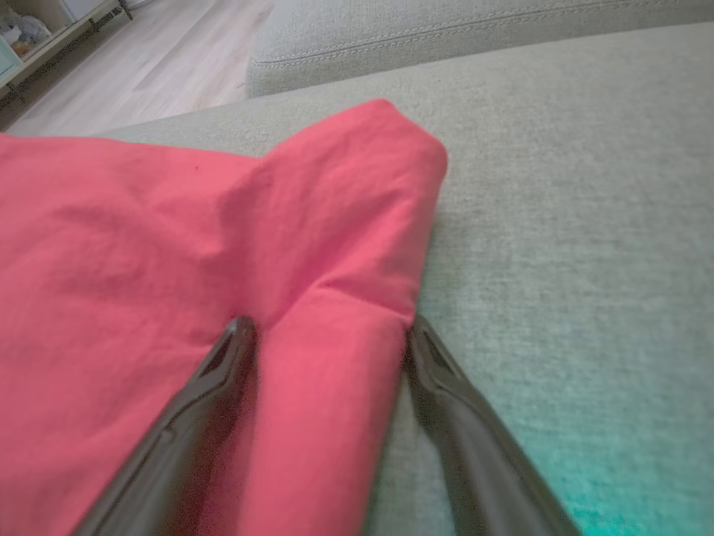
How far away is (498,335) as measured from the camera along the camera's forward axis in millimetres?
94

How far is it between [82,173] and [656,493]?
16.6 cm

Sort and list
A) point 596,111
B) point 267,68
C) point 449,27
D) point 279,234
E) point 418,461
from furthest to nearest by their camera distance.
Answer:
point 267,68 > point 449,27 > point 596,111 > point 279,234 > point 418,461

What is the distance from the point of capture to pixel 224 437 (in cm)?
7.8

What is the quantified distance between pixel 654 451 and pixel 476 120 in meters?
0.13

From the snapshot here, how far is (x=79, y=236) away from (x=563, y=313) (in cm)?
12.8

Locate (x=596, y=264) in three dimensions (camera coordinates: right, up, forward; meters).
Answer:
(0.063, 0.001, 0.102)

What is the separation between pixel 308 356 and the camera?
82 mm

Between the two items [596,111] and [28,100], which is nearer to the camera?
[596,111]

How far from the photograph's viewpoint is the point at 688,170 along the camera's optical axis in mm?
119

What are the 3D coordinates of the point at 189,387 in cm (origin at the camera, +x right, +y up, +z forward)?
(-3.7, -2.6, 7.6)

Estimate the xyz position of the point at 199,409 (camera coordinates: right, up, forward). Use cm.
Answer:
(-3.2, -2.9, 7.1)

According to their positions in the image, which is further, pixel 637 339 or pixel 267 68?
pixel 267 68

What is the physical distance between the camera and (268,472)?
6.7 centimetres

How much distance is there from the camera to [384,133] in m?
0.11

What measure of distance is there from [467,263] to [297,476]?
0.07 meters

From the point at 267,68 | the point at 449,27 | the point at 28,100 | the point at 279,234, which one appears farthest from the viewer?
the point at 28,100

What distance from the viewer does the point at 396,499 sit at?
0.07m

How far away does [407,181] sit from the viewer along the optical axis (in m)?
0.10

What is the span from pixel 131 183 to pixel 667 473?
151 mm

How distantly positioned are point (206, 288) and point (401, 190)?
0.06 meters

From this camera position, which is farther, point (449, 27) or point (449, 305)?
point (449, 27)

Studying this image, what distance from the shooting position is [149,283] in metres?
0.09
